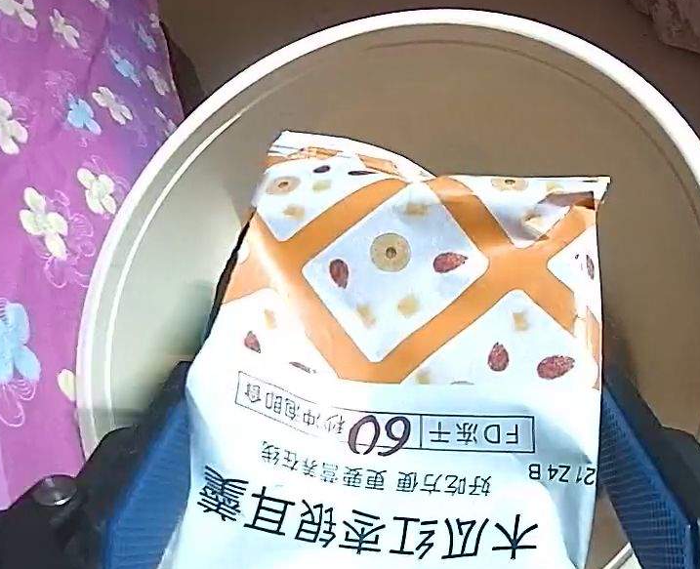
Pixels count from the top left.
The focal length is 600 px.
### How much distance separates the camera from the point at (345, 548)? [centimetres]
Roughly 9.7 centimetres from the viewpoint.

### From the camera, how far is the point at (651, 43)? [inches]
Depth: 23.0 inches.

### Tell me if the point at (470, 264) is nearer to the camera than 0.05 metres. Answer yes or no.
no

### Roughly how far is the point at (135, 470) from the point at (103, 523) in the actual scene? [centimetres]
roughly 1.3 centimetres

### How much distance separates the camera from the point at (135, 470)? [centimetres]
Its depth is about 8.5 centimetres.

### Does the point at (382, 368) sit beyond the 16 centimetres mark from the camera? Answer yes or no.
no

